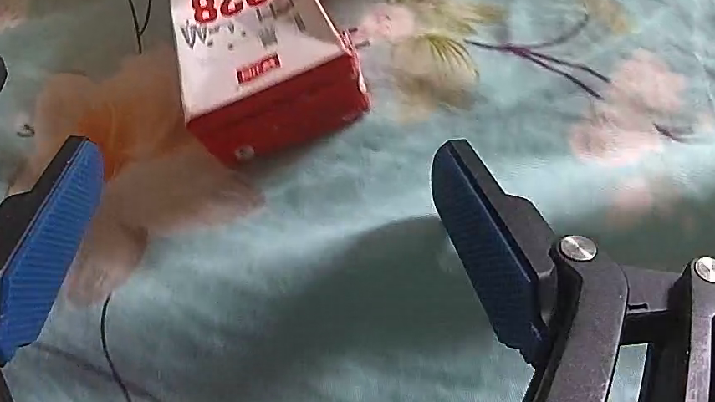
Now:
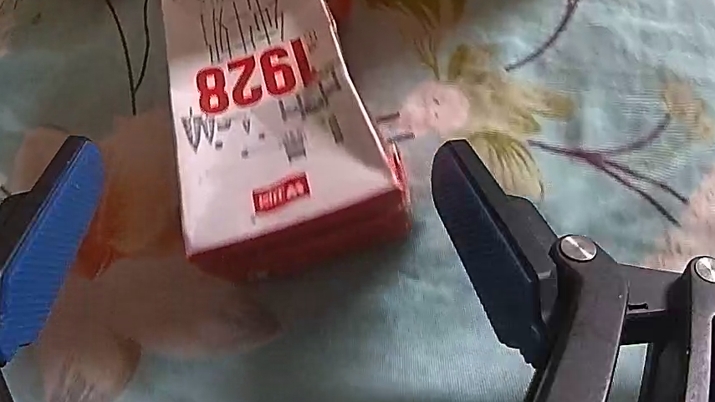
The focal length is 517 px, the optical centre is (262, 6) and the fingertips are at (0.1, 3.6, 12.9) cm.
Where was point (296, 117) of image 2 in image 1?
[269, 18]
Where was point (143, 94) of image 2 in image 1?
[147, 36]
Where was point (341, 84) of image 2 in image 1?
out of view
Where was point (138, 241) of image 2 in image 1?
[145, 147]
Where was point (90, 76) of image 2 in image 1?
[101, 29]
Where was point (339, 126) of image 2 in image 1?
[302, 19]
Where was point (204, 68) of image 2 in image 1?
out of view
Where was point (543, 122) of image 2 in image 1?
[477, 27]
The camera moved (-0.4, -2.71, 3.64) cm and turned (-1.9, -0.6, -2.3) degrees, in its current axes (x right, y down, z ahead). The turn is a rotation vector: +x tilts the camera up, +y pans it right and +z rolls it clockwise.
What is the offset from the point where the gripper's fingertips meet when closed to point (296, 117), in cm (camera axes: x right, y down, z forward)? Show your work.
In image 1: (269, 18)
Lens distortion: small
With the camera's turn undone = (269, 18) rotated by (1.9, 0.6, 2.3) degrees = (274, 1)
Shift in y = 1 - 117 = -116 px
Pixels from centre = 1 - 6 = -5 px
Depth = (focal length · move down - pixels from centre · move ahead) / shift = (517 · (-2.71) - (-5) · 3.64) / (-116) = (-1401.07 - (-18.2)) / (-116) = -1382.87 / (-116) = 11.9 cm
Right of the camera = (x - centre x) · depth / focal length = (296 - 262) · 11.9 / 517 = 0.8 cm
Down from the camera = (y - centre y) · depth / focal length = (117 - 6) · 11.9 / 517 = 2.6 cm
From the fingertips = (right, down, depth) - fingertips = (0.8, 2.6, 11.9) - (0.1, 3.6, 12.9) = (0.7, -1.0, -1.0) cm
Between the fingers? maybe
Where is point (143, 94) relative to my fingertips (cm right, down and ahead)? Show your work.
In image 1: (147, 36)
Lens distortion: small
With the camera's turn undone = (147, 36) rotated by (1.9, 0.6, 2.3) degrees = (152, 14)
Shift in y = 14 - 94 = -80 px
Pixels from centre = 14 - 6 = 8 px
Depth = (focal length · move down - pixels from centre · move ahead) / shift = (517 · (-2.71) - 8 · 3.64) / (-80) = (-1401.07 - 29.12) / (-80) = -1430.19 / (-80) = 17.9 cm
Right of the camera = (x - centre x) · depth / focal length = (143 - 262) · 17.9 / 517 = -4.1 cm
Down from the camera = (y - centre y) · depth / focal length = (94 - 6) · 17.9 / 517 = 3.0 cm
From the fingertips = (right, down, depth) - fingertips = (-4.1, 3.0, 17.9) - (0.1, 3.6, 12.9) = (-4.2, -0.6, 5.0) cm
Between the fingers? no
